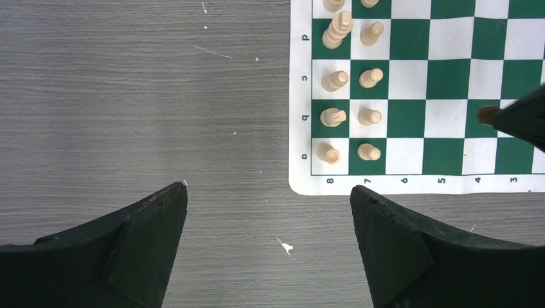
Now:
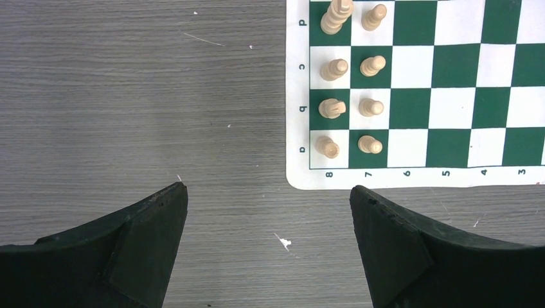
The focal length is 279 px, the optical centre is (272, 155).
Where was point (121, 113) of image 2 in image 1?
[131, 119]
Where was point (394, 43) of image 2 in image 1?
[391, 58]
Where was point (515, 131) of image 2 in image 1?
[505, 141]
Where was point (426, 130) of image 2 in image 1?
[422, 139]
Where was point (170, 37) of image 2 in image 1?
[181, 49]
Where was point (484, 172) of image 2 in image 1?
[478, 179]
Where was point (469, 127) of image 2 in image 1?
[462, 136]
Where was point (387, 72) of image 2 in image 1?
[384, 84]
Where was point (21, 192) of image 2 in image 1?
[31, 195]
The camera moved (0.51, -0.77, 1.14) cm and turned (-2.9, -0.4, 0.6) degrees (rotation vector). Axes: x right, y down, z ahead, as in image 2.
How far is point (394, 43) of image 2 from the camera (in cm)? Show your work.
Match in image 1: (391, 58)
Lens distortion: small
Corrected for the turn = (391, 58) rotated by (2.9, 0.4, -0.6) degrees = (395, 40)
Parallax in y = 40 - 43 = -3 px, too small to triangulate
Depth ≈ 24.3 cm
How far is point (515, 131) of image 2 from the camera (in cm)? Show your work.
Match in image 1: (505, 141)
Lens distortion: small
Corrected for the turn = (505, 141) rotated by (2.9, 0.4, -0.6) degrees = (509, 124)
Parallax in y = 124 - 131 = -7 px, too small to triangulate
Depth ≈ 25.6 cm
